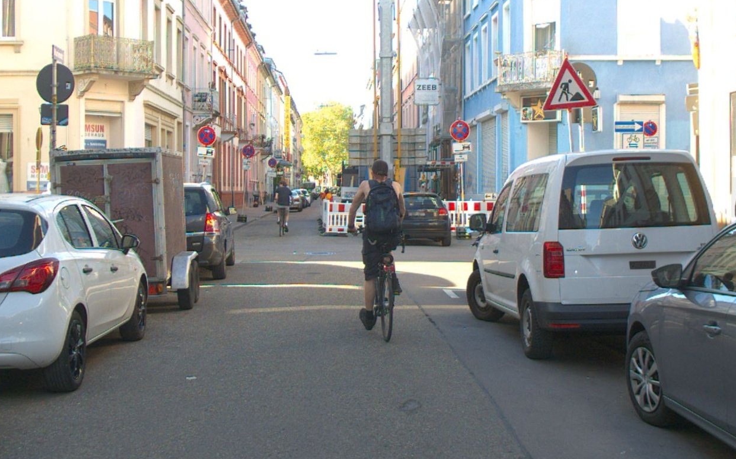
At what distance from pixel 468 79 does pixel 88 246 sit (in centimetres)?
3397

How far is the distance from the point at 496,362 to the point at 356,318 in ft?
9.76

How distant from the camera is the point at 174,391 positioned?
724 cm

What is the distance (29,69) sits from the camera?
2794 cm

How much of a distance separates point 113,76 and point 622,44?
15.2m

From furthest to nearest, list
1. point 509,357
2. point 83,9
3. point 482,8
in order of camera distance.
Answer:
point 482,8 → point 83,9 → point 509,357

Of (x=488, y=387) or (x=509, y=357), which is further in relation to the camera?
(x=509, y=357)

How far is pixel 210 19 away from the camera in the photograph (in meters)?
48.3

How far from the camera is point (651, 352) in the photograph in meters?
6.53

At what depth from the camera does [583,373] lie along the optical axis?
8192mm

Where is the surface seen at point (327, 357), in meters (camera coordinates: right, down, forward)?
(-0.37, 1.08, 8.58)

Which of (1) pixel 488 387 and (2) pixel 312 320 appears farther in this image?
(2) pixel 312 320

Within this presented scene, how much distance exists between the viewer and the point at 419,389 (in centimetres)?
744

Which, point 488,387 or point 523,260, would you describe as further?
point 523,260

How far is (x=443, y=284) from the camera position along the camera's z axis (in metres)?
15.4

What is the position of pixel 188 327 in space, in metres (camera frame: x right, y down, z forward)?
(-2.00, 1.04, 10.65)

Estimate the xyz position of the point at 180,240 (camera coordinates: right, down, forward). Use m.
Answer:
(-2.51, 0.14, 12.76)

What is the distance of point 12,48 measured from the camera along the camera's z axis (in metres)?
27.9

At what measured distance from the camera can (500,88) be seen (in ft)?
95.3

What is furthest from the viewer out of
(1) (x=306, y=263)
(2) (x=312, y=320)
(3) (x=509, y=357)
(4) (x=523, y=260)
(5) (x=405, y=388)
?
(1) (x=306, y=263)

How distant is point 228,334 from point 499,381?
11.2 ft

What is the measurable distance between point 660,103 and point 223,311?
2040cm

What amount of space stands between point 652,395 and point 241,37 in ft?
201
